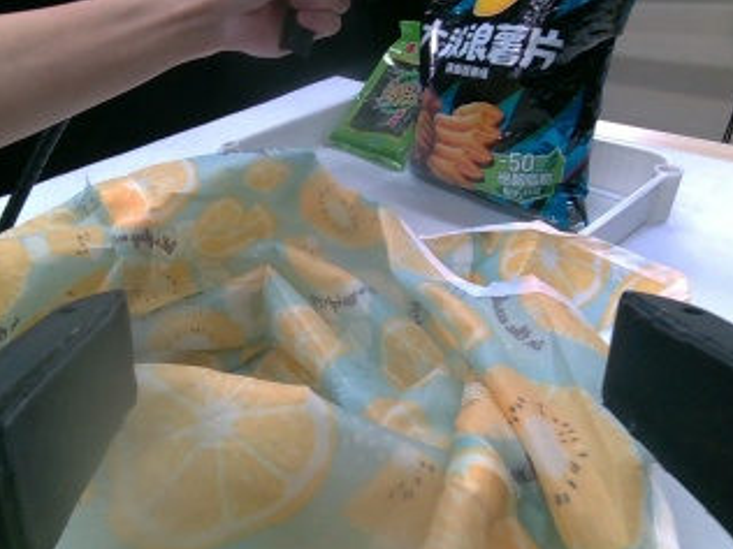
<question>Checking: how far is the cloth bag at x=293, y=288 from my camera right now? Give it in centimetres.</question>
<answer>24.1</answer>
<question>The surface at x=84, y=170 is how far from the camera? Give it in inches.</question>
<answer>21.7</answer>
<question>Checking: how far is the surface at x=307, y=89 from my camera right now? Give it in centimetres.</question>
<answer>71.2</answer>
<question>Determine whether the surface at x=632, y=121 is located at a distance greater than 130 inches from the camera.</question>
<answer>no</answer>
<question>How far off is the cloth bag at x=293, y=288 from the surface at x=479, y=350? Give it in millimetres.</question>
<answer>105</answer>
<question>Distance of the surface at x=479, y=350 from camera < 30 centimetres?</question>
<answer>yes</answer>
